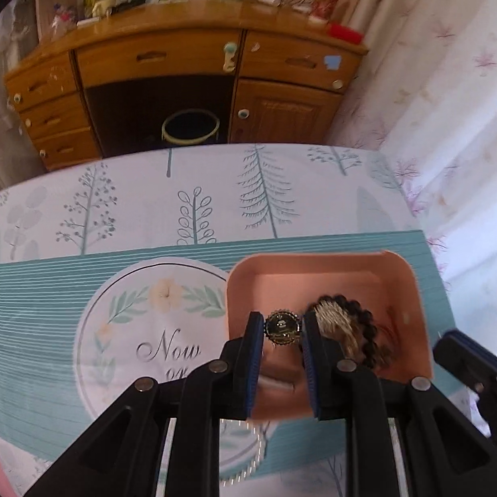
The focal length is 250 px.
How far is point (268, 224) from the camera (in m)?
0.257
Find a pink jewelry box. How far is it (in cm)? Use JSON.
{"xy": [330, 265], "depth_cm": 22.9}
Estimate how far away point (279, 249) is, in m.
0.249
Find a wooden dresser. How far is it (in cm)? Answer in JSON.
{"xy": [150, 68], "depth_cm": 46.6}
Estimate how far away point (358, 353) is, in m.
0.204
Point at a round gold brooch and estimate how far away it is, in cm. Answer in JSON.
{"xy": [282, 328], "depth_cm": 12.9}
